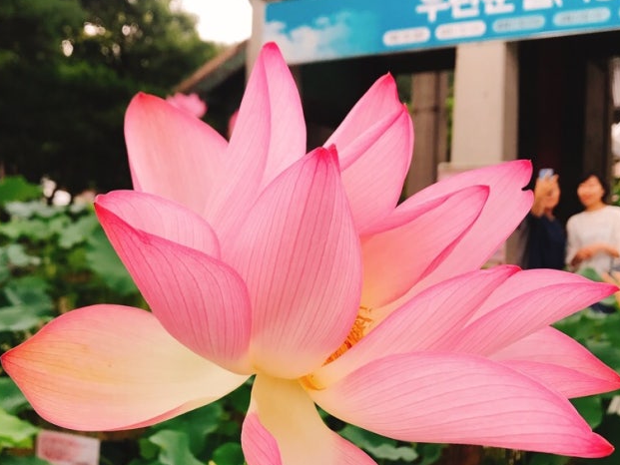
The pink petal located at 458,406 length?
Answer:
approximately 4 in
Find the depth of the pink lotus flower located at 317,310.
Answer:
approximately 16 in
